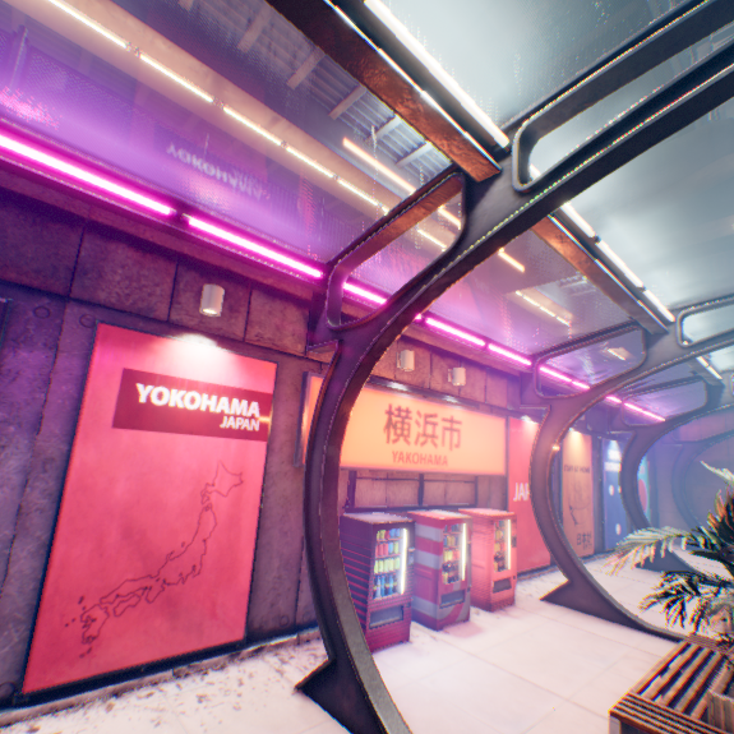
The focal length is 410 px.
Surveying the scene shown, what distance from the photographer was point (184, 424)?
5.86m

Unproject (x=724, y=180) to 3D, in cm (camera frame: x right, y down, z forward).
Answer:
(1286, -669, 1501)

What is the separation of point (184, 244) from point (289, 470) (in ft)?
13.2

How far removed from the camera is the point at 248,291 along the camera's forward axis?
689 centimetres

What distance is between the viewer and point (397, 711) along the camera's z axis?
4446 millimetres

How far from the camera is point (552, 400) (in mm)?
10854

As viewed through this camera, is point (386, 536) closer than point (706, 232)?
Yes

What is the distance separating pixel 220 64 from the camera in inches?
485

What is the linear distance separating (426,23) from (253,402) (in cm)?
1051

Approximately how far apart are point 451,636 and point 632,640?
3.71 metres

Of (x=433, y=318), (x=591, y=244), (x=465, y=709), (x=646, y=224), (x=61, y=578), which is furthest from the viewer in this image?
(x=646, y=224)

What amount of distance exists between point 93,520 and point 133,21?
41.9 ft

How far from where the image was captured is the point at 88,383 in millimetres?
5162

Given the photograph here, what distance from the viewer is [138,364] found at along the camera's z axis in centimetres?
554

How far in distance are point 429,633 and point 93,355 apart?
7.28 meters

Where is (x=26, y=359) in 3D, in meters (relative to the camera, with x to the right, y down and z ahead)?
(-4.08, -0.09, 4.85)

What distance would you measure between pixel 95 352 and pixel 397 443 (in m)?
5.62

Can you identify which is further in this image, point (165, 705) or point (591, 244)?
point (591, 244)

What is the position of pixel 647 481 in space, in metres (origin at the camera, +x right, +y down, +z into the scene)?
(14.41, 5.93, 21.03)

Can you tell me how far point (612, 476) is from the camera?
17230mm

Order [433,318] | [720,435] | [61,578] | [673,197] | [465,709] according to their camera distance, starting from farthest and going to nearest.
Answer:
[720,435]
[673,197]
[433,318]
[465,709]
[61,578]

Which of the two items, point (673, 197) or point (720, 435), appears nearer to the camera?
point (673, 197)

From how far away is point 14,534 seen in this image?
4.61m
